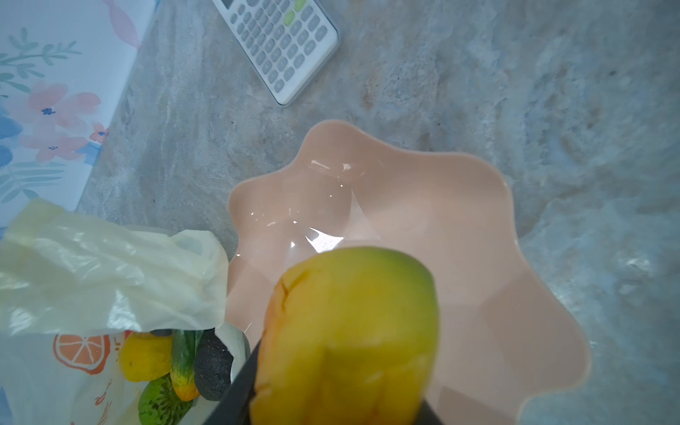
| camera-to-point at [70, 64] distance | 12.9 in |
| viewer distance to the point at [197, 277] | 6.0 in |
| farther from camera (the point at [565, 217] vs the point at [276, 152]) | The point at [276, 152] |
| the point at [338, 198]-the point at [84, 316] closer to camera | The point at [84, 316] |
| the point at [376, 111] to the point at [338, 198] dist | 3.1 in |
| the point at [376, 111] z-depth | 8.2 in |
